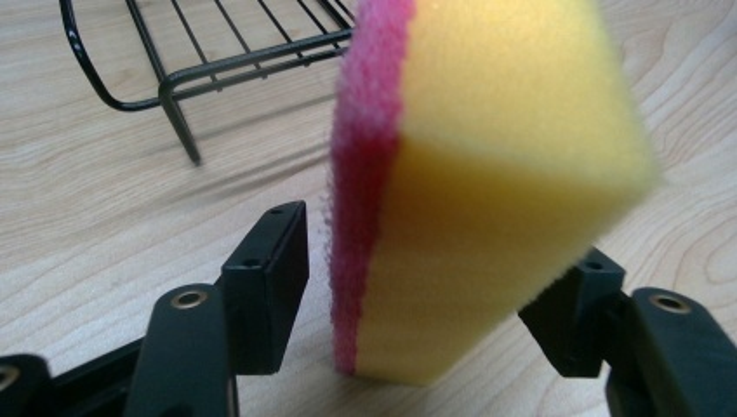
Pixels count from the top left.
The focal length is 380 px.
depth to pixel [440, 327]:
7 centimetres
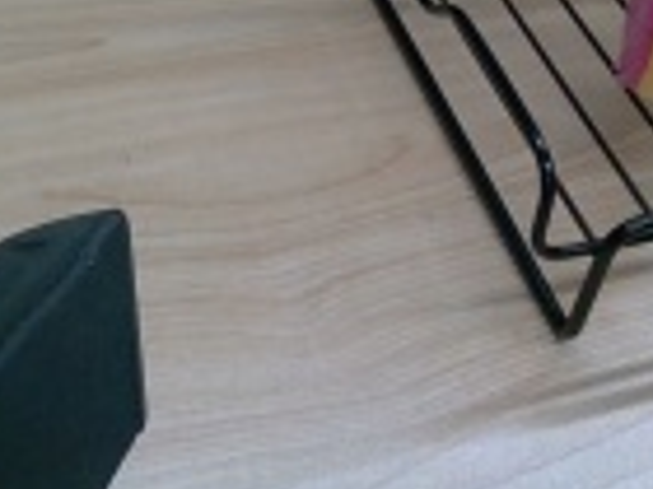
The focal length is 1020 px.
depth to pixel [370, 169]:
28 centimetres
